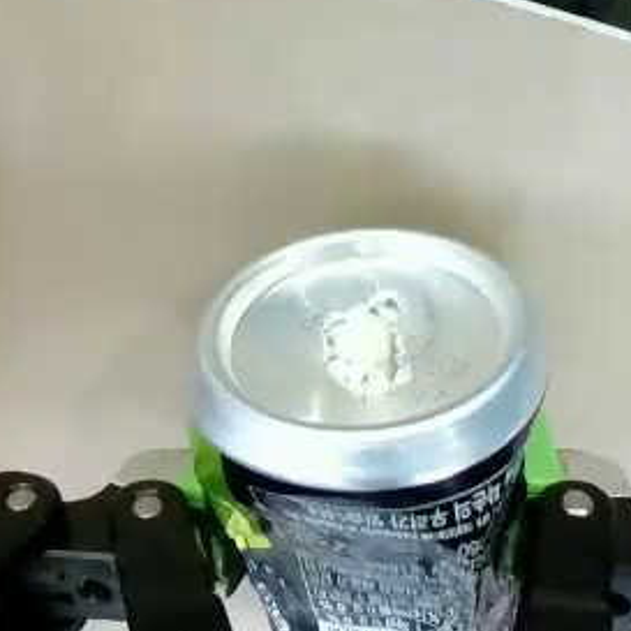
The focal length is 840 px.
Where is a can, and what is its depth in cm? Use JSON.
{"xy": [373, 373], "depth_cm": 10.9}
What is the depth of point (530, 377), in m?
0.108
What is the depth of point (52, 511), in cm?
10.3
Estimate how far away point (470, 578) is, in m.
0.111
